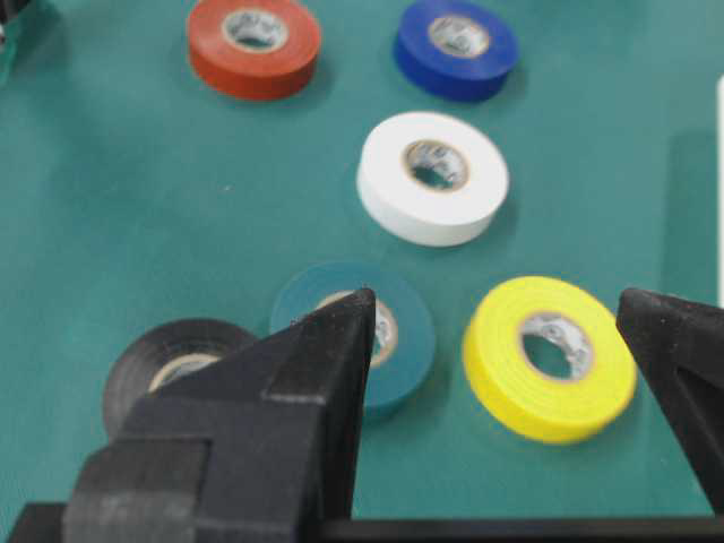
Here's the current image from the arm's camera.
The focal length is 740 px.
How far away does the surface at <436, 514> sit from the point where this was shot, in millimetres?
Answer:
Looks like 297 millimetres.
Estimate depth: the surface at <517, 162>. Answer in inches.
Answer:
Around 16.5 inches.
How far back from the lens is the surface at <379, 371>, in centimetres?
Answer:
30.7 centimetres.
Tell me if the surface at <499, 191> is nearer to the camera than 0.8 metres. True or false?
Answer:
true
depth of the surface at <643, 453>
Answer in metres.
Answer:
Maybe 0.329 metres.
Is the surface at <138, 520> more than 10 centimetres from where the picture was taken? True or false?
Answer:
false
